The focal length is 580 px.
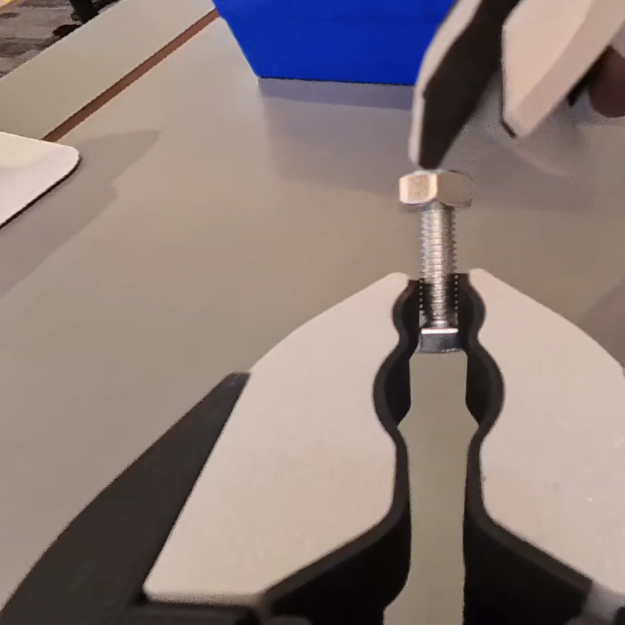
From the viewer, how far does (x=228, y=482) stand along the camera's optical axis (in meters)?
0.080

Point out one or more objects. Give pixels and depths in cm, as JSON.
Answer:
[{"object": "blue bin", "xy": [353, 4], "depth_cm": 39.1}, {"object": "silver bolt", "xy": [438, 242], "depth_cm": 12.9}, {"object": "grey table", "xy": [129, 302], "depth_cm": 35.9}, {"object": "hex nut", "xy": [434, 188], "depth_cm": 12.7}]

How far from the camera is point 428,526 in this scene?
0.688 ft

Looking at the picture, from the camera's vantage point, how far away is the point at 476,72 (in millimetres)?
148

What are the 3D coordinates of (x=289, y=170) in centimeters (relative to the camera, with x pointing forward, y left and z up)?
(40.1, 0.9, 9.6)

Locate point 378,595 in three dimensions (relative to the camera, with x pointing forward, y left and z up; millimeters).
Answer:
(73, -9, -36)

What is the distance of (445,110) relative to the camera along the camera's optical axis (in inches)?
5.69

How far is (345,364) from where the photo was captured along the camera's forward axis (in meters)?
0.098

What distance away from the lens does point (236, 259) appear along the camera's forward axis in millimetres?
354

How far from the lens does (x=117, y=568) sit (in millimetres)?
72

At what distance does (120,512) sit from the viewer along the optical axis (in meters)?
0.079
